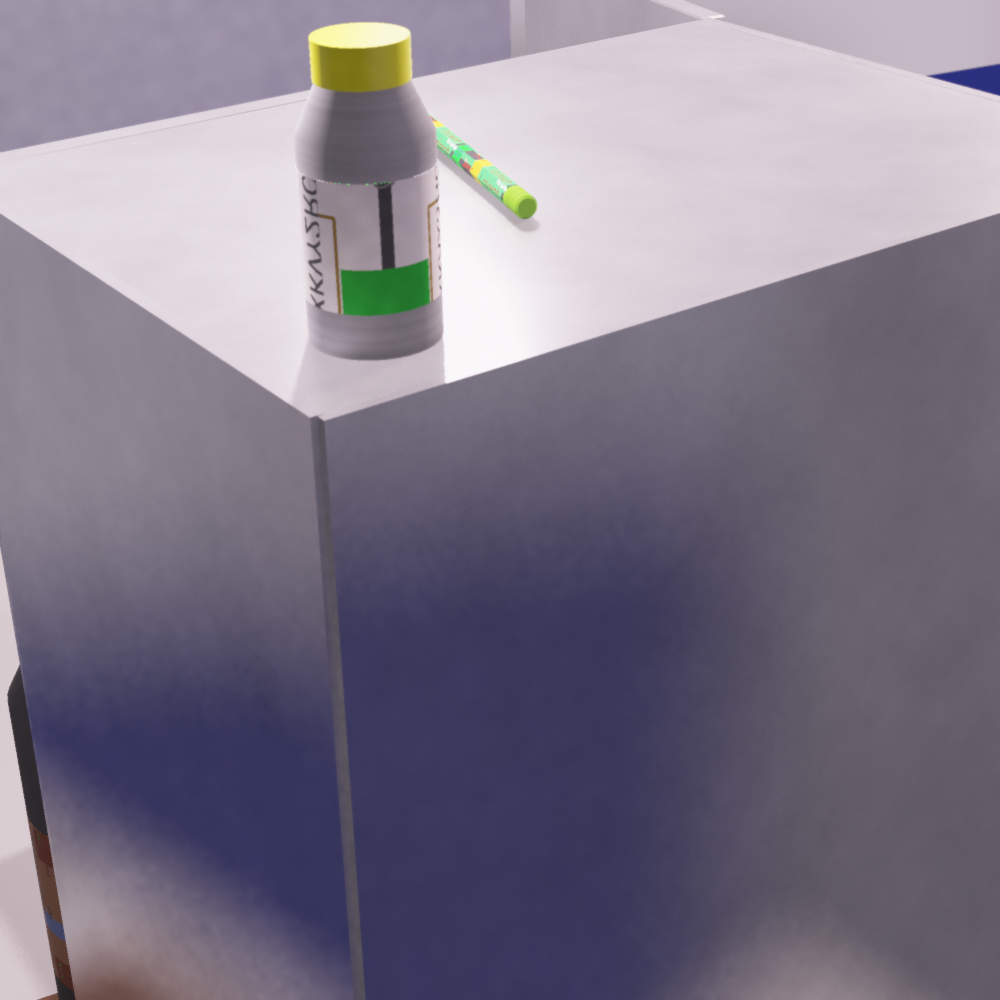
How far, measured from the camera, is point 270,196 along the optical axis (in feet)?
2.368

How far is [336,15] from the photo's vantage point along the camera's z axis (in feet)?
16.054

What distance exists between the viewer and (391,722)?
601 mm

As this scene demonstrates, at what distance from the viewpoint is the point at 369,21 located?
16.516 feet

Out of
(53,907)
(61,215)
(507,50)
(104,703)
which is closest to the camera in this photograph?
(61,215)

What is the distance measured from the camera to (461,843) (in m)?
0.642

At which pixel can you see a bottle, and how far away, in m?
[368, 198], 0.554 m

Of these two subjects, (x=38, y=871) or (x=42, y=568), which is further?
(x=38, y=871)

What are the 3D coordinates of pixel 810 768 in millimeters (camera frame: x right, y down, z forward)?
(125, 108, 748)

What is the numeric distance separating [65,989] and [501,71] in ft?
2.003

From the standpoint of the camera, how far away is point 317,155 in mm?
552

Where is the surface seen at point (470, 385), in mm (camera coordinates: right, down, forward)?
(-9, -35, 568)

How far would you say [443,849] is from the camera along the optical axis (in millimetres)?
638

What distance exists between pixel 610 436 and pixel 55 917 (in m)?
0.623

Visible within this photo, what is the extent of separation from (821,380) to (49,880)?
61.7 centimetres

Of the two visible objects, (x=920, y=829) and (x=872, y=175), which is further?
(x=920, y=829)

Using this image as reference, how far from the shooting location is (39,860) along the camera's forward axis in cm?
107.9

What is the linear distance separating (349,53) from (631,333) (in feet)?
0.424
